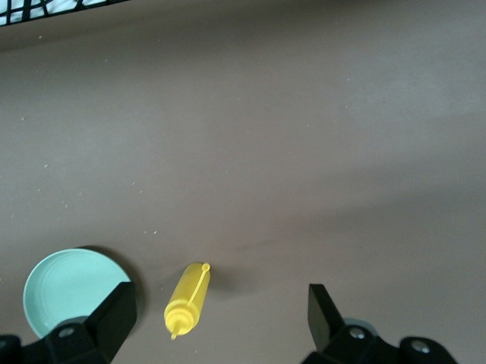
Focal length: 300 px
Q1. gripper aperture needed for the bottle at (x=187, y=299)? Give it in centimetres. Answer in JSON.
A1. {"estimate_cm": 4.8}

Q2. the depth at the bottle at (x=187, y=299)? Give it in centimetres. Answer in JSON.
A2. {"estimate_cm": 40.1}

